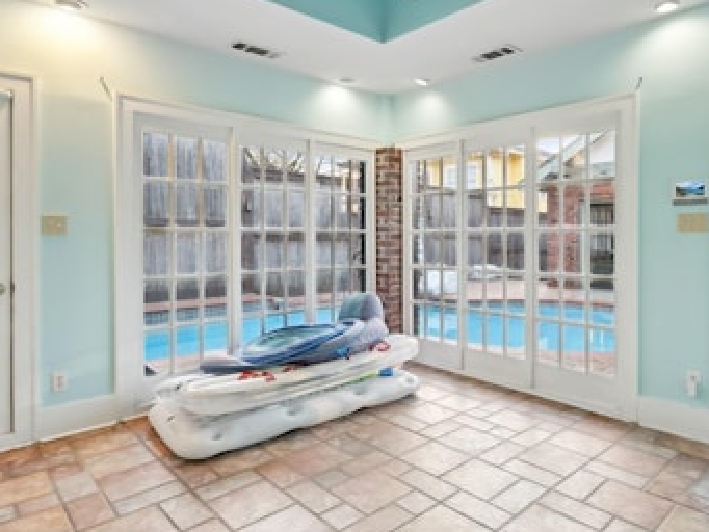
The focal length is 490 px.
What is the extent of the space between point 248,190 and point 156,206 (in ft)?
2.35

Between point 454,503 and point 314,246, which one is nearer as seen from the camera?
point 454,503

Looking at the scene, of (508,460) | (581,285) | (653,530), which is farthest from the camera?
(581,285)

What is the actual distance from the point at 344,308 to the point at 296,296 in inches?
23.4

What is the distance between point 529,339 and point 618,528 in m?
1.86

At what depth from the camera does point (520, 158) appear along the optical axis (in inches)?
152

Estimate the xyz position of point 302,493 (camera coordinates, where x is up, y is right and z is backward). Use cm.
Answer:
(-110, -23, -254)

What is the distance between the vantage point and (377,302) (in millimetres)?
4062

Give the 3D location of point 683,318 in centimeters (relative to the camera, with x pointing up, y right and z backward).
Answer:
(-33, 208, -291)

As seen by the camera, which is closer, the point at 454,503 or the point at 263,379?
the point at 454,503

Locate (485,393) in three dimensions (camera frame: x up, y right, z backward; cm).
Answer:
(-100, 106, -387)

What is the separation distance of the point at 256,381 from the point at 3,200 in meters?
1.85

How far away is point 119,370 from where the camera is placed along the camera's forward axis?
3.58m

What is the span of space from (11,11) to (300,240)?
2447 millimetres

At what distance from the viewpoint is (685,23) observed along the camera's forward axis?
2.79m

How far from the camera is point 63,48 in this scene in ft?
10.8

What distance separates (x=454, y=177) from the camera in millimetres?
4402

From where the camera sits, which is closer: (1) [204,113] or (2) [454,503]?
(2) [454,503]

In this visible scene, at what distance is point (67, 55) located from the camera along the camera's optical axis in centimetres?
332

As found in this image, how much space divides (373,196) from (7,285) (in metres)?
2.93

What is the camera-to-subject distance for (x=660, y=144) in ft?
9.63

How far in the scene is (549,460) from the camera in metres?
2.72

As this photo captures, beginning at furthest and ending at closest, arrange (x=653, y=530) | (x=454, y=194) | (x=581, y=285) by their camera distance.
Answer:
(x=454, y=194) → (x=581, y=285) → (x=653, y=530)
